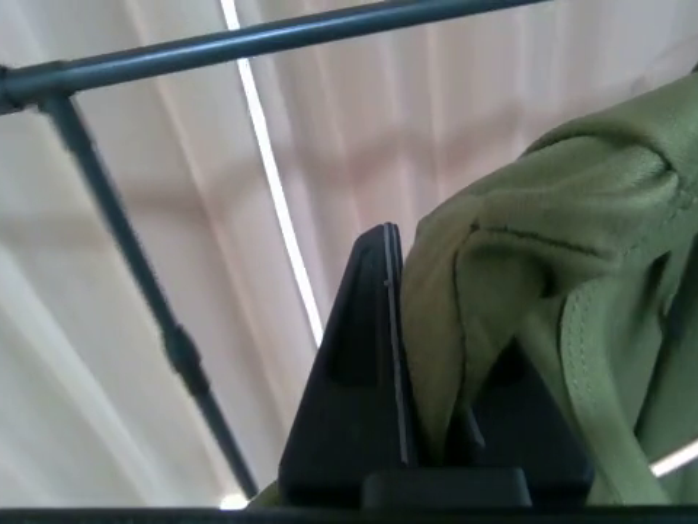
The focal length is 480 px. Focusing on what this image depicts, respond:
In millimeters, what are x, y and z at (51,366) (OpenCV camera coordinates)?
(-524, 184, 850)

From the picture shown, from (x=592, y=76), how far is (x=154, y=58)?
25.62 inches

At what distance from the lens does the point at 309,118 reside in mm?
668

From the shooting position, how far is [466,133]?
73.3 cm

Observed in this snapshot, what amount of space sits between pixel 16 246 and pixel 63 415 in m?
0.403

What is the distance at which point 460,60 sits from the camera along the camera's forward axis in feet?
2.193

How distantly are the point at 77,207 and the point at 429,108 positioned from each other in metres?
0.526

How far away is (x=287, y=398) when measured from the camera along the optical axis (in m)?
1.000

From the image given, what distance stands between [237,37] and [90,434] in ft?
3.046

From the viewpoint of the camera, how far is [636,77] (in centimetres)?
71.8

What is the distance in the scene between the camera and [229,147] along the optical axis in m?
0.654

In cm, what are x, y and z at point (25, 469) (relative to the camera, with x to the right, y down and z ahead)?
(-66.5, 42.8, 99.2)

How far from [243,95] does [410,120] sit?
24.0cm

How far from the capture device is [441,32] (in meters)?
0.644

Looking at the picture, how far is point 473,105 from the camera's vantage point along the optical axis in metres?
0.709

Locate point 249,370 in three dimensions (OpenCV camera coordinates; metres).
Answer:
(-0.193, 0.211, 0.933)

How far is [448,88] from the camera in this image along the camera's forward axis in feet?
2.258

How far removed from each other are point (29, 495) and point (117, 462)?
0.201 m
